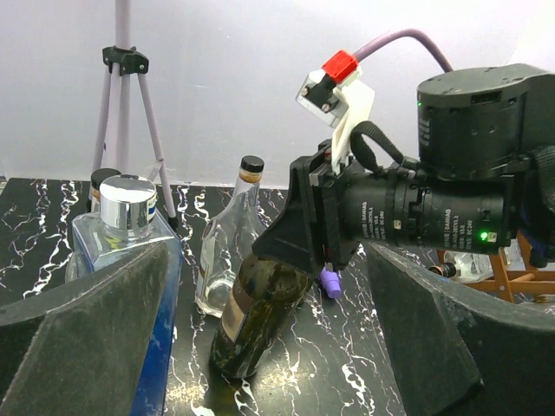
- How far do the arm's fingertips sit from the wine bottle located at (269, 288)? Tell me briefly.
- My estimate: 204 millimeters.
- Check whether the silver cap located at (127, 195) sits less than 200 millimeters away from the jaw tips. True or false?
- true
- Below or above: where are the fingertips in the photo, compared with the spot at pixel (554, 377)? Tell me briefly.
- In the photo, the fingertips are above the spot at pixel (554, 377).
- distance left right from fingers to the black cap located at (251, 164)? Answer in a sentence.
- It comes to 22 millimeters to the left.
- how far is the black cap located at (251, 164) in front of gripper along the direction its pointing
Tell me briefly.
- Around 226 millimeters to go.
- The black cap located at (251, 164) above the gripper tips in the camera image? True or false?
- True.
